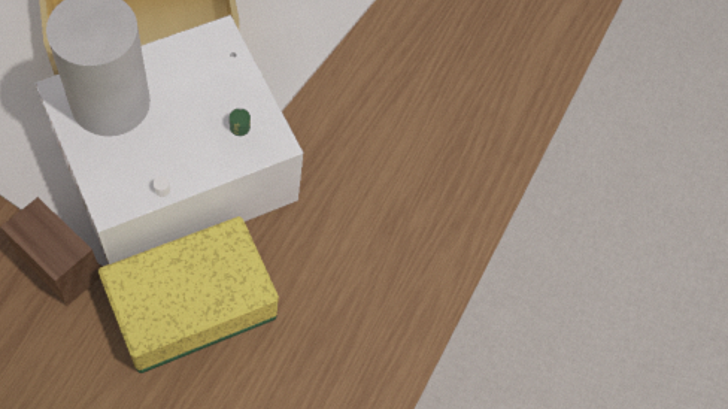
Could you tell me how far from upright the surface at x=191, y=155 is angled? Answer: 90 deg
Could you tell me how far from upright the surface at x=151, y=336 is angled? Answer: 89 deg
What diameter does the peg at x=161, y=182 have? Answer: 9 mm
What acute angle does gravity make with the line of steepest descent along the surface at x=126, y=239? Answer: 0 deg
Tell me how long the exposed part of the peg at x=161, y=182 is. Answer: 8 mm
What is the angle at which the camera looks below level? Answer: 63 deg
